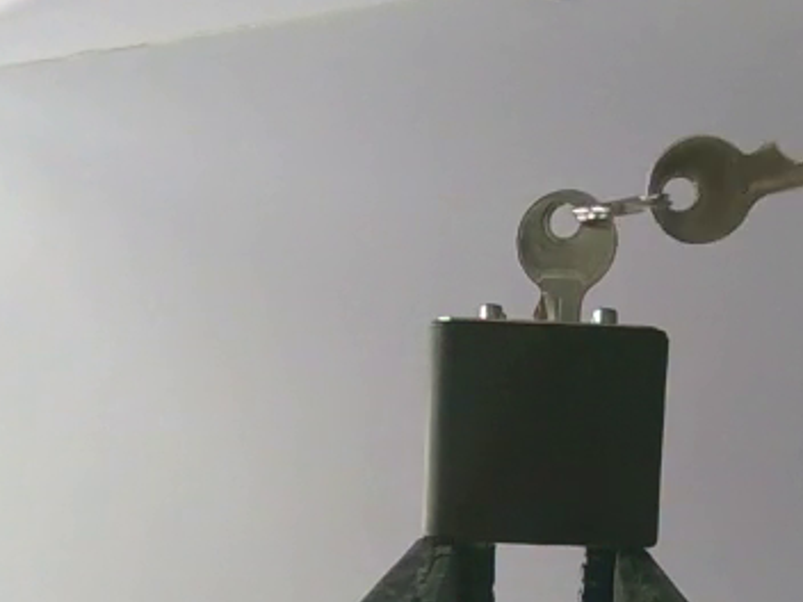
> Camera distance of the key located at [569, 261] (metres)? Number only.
0.140
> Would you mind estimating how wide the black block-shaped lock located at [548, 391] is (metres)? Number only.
0.032
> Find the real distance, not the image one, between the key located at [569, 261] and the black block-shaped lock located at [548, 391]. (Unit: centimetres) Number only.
2.0
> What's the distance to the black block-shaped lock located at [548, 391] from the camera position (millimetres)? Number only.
135
